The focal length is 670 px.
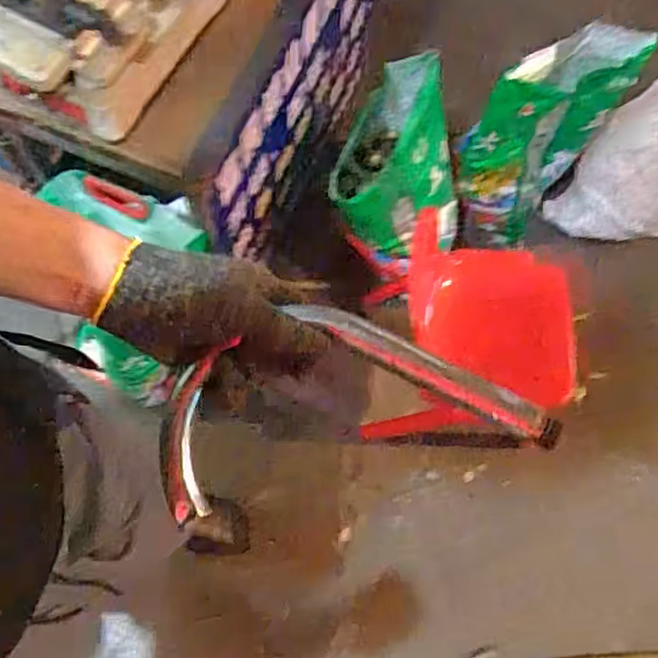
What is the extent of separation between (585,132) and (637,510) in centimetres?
79.4

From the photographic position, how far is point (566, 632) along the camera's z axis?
4.063 ft

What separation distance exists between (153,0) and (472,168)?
0.765 meters

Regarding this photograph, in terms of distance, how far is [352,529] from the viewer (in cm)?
127.4

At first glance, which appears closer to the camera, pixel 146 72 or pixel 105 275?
pixel 105 275

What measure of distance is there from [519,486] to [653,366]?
474mm

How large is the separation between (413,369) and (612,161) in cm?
123.4

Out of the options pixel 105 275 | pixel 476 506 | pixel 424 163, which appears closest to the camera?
pixel 105 275

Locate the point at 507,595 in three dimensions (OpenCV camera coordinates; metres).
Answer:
(0.331, 0.498, 1.254)

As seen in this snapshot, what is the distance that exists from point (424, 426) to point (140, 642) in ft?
2.140

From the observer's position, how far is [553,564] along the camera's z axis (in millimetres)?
1273

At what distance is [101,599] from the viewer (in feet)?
3.979

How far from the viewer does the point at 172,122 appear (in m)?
0.820

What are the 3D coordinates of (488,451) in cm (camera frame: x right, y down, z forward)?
(31.6, 24.5, 134.3)

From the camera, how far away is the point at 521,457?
1.334 meters

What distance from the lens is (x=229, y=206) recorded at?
936 mm

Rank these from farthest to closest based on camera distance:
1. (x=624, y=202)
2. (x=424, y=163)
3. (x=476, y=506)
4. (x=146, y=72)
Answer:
(x=624, y=202), (x=476, y=506), (x=424, y=163), (x=146, y=72)

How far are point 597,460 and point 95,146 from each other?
111.8 cm

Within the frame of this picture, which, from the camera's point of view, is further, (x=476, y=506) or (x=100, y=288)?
(x=476, y=506)

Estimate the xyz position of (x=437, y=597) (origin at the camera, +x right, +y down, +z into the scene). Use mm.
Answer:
(202, 504, 1256)

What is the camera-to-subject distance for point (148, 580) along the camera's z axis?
1222 mm

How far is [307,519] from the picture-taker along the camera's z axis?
1270 millimetres

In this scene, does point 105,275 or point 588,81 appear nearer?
point 105,275
